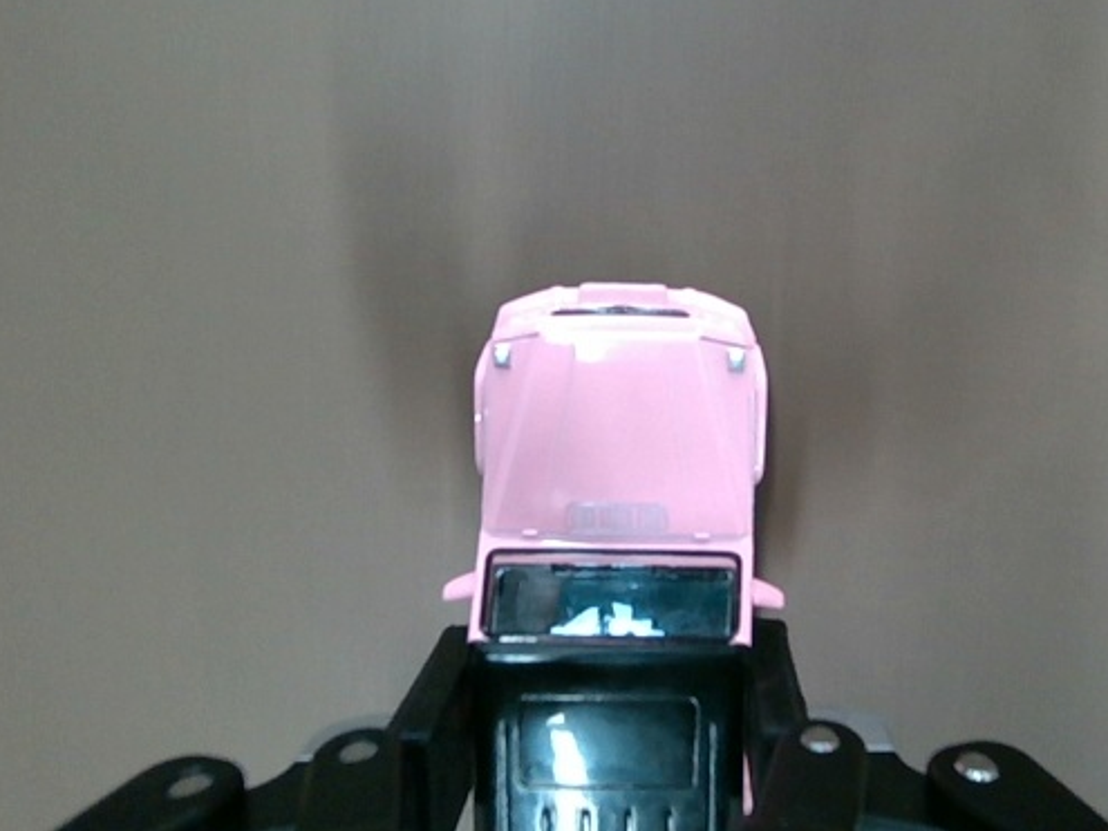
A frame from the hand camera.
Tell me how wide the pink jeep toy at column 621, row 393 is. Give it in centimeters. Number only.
4.8

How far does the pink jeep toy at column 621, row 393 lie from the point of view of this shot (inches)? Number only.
5.7

